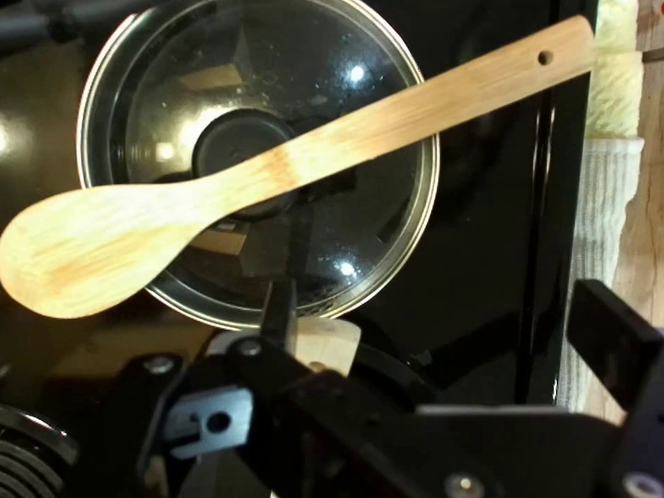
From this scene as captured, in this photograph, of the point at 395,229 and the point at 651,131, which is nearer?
the point at 395,229

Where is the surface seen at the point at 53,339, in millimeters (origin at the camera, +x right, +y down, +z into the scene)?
(-200, 65, 369)

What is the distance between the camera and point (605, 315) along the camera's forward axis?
0.455 feet

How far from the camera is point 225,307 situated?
0.339 meters

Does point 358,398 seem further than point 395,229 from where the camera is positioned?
No

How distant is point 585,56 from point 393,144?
0.094 meters

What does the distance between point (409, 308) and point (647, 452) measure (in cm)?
27.7

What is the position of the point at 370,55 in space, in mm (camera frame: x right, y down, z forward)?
(22, -110, 288)

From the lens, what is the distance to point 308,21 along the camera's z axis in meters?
0.287

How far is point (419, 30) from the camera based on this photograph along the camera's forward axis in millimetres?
314

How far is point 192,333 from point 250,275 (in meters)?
0.065

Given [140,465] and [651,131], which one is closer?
[140,465]

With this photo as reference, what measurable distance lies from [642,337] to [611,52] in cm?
32.2

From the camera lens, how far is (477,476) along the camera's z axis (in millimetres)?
71

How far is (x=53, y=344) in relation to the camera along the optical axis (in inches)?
14.55

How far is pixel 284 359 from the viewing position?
0.376ft

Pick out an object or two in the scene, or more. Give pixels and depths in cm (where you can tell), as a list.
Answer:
- broad wooden spoon [338,148]: 23.7 cm
- glass lid [393,227]

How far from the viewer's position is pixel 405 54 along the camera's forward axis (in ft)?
0.924
